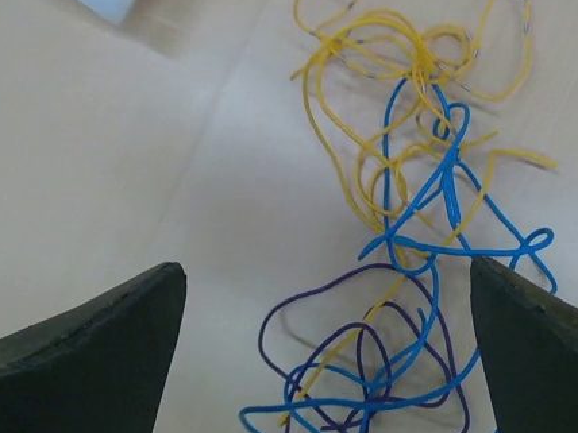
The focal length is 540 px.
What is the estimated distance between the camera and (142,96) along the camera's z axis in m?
0.258

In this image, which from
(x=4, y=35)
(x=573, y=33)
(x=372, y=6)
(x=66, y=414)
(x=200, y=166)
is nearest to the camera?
(x=66, y=414)

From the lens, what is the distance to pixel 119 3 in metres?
0.230

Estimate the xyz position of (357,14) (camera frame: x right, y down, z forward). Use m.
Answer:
(0.030, -0.089, 0.229)

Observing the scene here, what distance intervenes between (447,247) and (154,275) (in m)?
0.125

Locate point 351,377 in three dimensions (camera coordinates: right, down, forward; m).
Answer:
(0.026, 0.066, 0.219)

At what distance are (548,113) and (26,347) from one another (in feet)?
0.640

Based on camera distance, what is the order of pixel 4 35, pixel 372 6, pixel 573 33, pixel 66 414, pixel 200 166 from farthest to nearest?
pixel 4 35
pixel 200 166
pixel 372 6
pixel 573 33
pixel 66 414

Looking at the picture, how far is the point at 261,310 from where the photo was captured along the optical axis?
23.5 cm

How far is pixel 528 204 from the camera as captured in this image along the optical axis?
204 mm

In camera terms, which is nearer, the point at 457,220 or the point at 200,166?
the point at 457,220

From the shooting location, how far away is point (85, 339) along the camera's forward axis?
98 mm

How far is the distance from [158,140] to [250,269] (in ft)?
0.245

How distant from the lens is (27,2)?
0.921 feet

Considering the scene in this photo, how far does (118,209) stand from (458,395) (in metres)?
0.173

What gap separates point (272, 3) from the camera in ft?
0.792

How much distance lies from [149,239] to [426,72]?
0.145m

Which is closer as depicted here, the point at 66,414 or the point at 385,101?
the point at 66,414

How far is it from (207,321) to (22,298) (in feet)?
0.320

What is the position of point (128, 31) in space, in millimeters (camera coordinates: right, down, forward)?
(-76, -89, 262)

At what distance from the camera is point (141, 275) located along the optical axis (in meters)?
0.133

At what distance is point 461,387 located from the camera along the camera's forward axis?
20.9 cm

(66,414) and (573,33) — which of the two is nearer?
(66,414)
